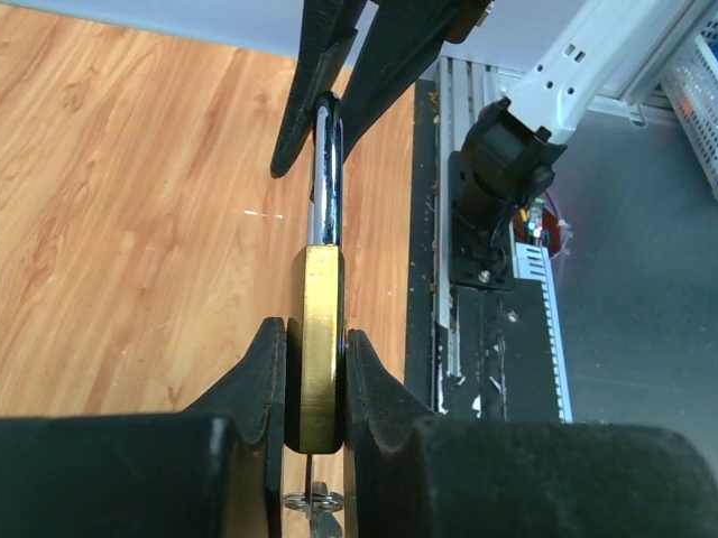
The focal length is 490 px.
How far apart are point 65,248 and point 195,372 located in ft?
0.625

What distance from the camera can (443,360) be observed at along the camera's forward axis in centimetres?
47.7

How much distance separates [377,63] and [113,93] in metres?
0.572

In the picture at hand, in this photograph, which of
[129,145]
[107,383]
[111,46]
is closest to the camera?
[107,383]

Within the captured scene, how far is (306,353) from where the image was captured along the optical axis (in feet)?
0.373

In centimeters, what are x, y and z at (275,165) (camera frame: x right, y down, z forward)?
(-2.9, -3.5, 16.5)

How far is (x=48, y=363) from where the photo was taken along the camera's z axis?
40.2cm

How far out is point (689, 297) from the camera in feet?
1.887

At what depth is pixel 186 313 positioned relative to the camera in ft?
1.482

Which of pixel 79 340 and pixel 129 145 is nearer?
pixel 79 340

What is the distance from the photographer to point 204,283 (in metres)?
0.472

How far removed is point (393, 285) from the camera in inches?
20.18

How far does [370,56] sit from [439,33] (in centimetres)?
4.3

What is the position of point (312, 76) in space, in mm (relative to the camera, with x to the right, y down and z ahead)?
(-14, -58, 146)

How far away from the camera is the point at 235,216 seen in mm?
522

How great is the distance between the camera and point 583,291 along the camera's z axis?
0.551 m

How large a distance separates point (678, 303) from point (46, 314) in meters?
0.663

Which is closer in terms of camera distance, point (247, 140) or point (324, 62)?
point (324, 62)

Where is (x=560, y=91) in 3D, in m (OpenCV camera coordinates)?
(0.171, -0.152, 0.426)

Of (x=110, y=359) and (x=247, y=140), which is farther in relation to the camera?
(x=247, y=140)

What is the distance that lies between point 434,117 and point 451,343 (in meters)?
0.342

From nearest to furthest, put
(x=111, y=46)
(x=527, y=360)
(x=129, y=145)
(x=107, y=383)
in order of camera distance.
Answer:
(x=107, y=383), (x=527, y=360), (x=129, y=145), (x=111, y=46)

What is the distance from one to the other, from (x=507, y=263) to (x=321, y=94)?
440mm
